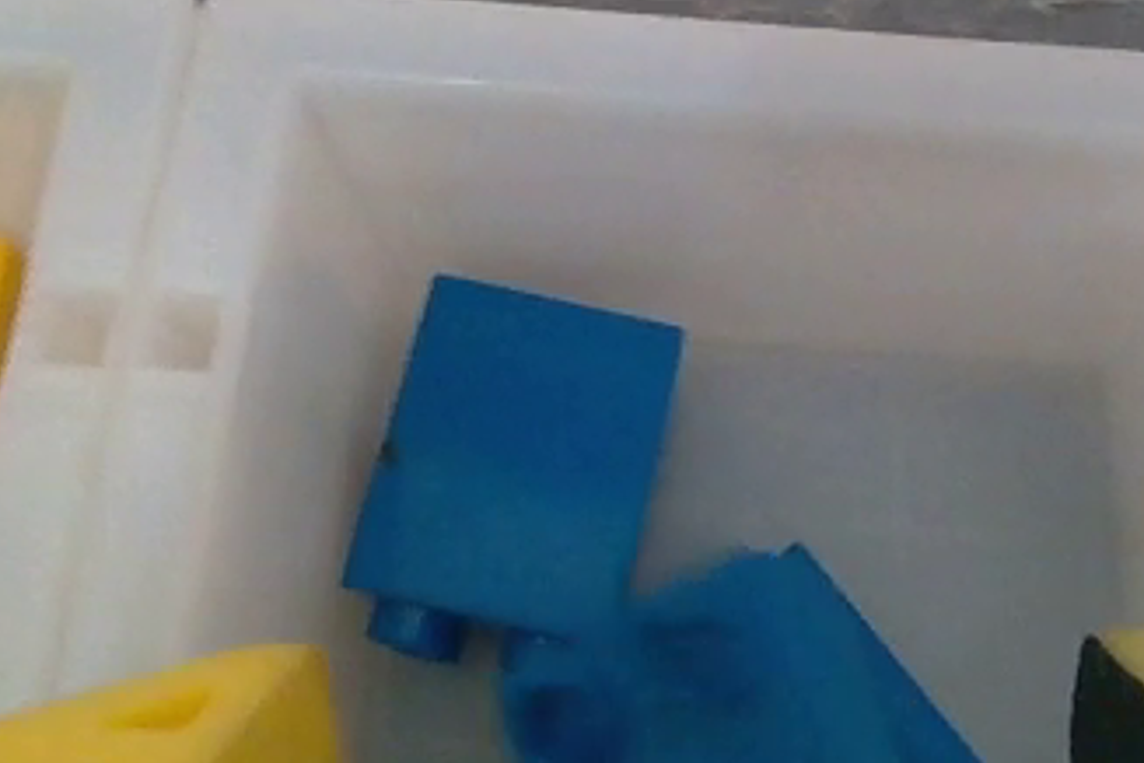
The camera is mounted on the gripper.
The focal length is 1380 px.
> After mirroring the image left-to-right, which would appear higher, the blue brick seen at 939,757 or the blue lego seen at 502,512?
The blue lego
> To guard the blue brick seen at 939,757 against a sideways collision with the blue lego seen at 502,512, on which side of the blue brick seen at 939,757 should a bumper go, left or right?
Left
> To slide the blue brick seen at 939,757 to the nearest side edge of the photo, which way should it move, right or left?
Right
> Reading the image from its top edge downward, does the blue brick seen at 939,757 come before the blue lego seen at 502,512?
No
